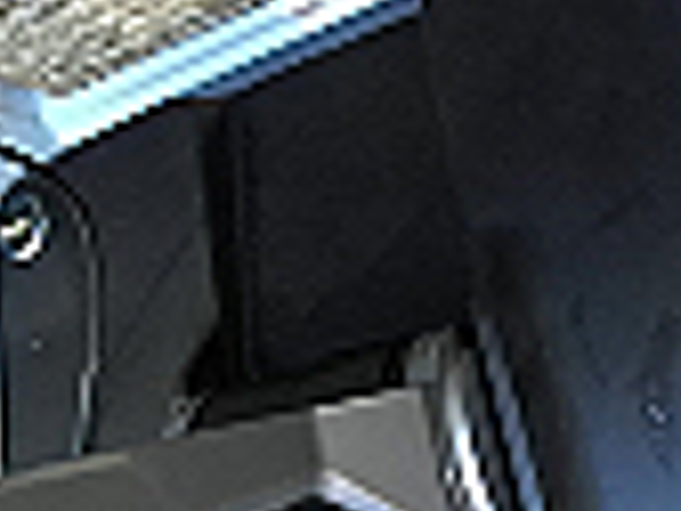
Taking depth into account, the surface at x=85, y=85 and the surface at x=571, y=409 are 66.9 centimetres apart.
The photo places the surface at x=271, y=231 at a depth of 53.6 centimetres.
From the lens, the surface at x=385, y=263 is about 48.0 centimetres away.
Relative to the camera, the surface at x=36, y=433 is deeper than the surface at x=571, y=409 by 18.2 centimetres.
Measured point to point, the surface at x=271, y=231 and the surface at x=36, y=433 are 24.5 centimetres apart.
